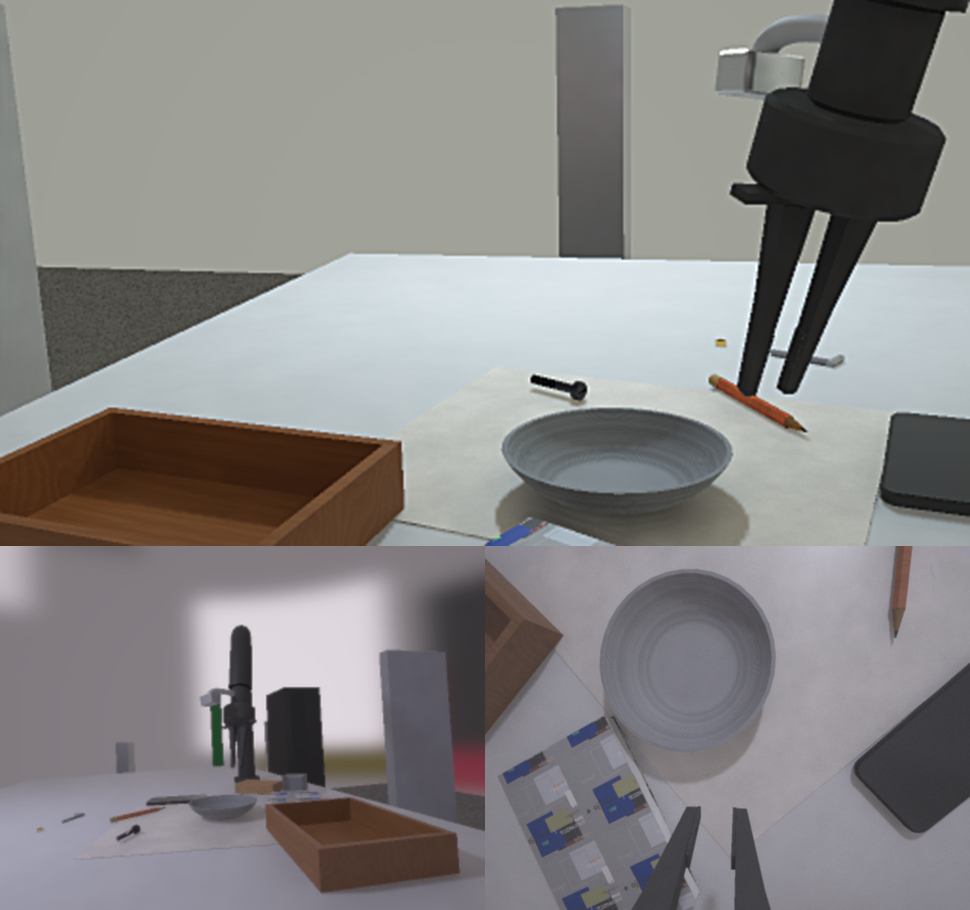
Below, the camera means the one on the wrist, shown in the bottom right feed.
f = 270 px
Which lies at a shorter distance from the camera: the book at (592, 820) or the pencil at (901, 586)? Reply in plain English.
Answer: The book at (592, 820) and the pencil at (901, 586) differ in depth, and the closer of them is the pencil.
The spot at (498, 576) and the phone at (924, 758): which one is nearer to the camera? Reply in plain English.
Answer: Of the spot at (498, 576) and the phone at (924, 758), the lower depth value goes to the phone at (924, 758).
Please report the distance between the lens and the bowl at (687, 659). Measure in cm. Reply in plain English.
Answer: Relative to the camera, the bowl at (687, 659) sits at a depth of 23.5 cm.
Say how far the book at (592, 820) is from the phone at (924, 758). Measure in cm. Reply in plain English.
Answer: Taking depth into account, the book at (592, 820) and the phone at (924, 758) are 27.3 cm apart.
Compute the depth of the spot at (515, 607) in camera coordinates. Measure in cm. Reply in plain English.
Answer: Seen from the camera, the spot at (515, 607) lies at a depth of 22.0 cm.
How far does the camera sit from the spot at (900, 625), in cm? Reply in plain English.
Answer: The distance from the camera to the spot at (900, 625) is 21.4 cm.
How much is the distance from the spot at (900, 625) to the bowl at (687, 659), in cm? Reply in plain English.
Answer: The segment joining the spot at (900, 625) and the bowl at (687, 659) has a length of 17.1 cm.
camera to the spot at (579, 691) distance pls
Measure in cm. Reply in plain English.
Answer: The spot at (579, 691) has a depth from the camera of 25.6 cm.
